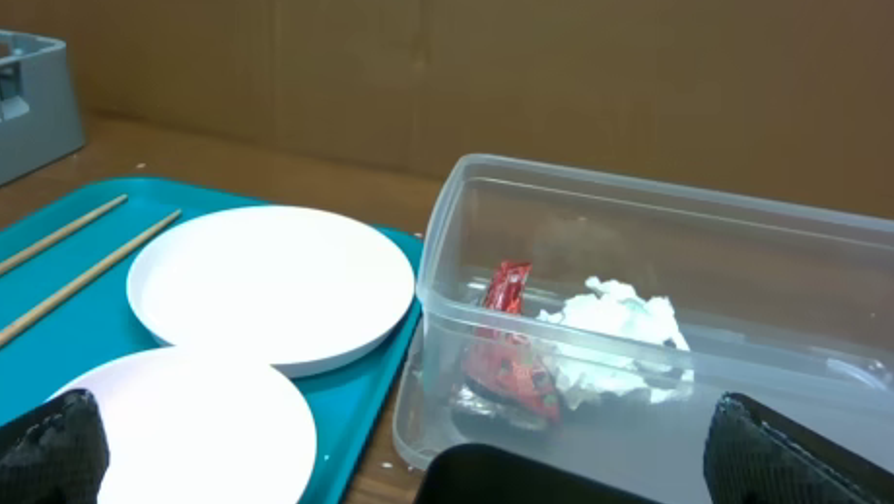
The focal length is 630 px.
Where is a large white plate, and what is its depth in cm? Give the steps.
Location: (273, 283)
Edge pixels: (145, 251), (399, 317)
Size in pixels = sqrt((399 - 145)**2 + (317 - 251)**2) = 262 px
Real size ~ 18.0 cm
Depth = focal length * real size / size in pixels = 630 * 18.0 / 262 = 43.3 cm
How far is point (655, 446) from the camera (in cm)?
27.4
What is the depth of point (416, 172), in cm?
65.0
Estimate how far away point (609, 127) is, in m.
0.579
